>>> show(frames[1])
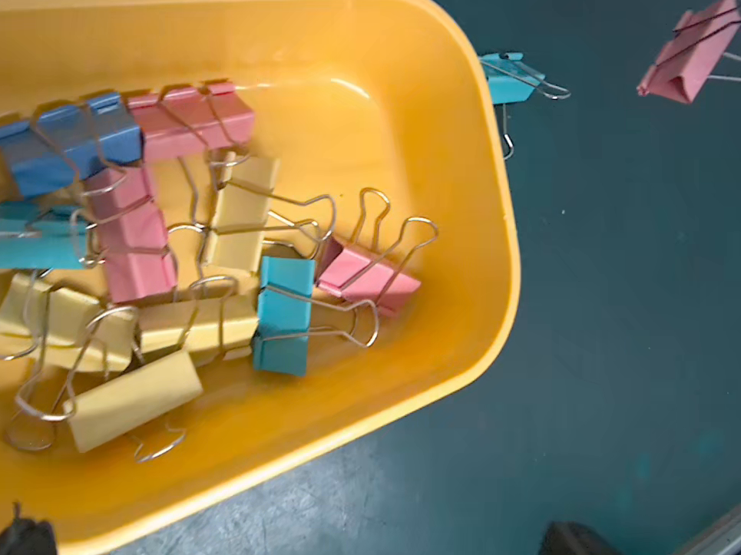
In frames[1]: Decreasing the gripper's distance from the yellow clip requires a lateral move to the left.
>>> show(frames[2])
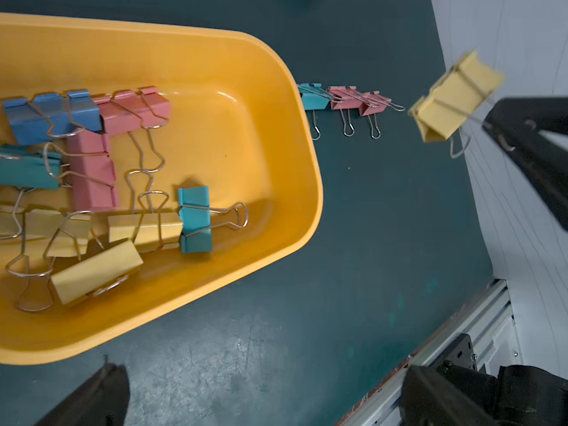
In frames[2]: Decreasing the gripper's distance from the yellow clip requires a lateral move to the right.
